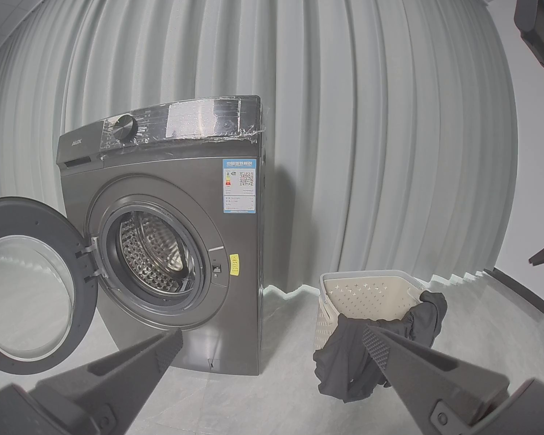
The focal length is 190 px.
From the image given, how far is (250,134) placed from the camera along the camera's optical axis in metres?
0.342

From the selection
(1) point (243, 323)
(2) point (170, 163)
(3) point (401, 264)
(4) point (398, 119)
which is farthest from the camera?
(3) point (401, 264)

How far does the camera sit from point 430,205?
3.075ft

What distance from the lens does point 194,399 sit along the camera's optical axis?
0.428m

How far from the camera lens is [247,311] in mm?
454

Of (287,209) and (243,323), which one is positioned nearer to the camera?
(243,323)

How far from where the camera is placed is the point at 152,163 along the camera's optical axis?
36.0 centimetres

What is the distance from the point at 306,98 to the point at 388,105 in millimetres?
485

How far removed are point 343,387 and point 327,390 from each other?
2.05 inches

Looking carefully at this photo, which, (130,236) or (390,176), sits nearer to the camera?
(130,236)

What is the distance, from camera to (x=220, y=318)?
459 mm

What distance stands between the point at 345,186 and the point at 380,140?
0.999 feet

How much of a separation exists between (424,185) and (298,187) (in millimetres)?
781

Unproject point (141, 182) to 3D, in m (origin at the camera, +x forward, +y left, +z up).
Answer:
(0.381, 0.301, 0.086)

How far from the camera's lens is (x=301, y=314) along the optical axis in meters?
0.898

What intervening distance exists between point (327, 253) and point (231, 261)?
28.91 inches

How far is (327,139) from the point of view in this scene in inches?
35.88

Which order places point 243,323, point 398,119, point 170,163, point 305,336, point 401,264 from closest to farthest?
point 170,163 → point 243,323 → point 305,336 → point 398,119 → point 401,264

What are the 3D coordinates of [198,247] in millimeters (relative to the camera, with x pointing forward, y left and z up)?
(421, 172, -69)

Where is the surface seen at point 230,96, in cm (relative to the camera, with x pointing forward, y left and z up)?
(33.9, 8.0, 24.1)

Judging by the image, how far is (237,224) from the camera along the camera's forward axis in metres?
0.397

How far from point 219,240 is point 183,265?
46.4 cm
